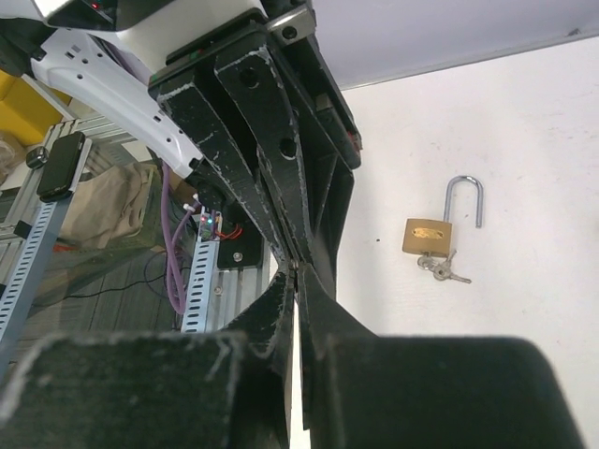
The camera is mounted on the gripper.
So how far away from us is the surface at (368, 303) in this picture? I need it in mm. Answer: 456 millimeters
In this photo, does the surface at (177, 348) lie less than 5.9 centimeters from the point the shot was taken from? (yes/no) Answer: yes
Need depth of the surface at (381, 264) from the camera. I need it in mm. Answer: 476 millimeters
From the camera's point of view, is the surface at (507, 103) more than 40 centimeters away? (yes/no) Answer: yes
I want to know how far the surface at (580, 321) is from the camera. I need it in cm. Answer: 38.5 centimeters
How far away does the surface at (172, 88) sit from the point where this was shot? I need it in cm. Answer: 14.6 centimeters
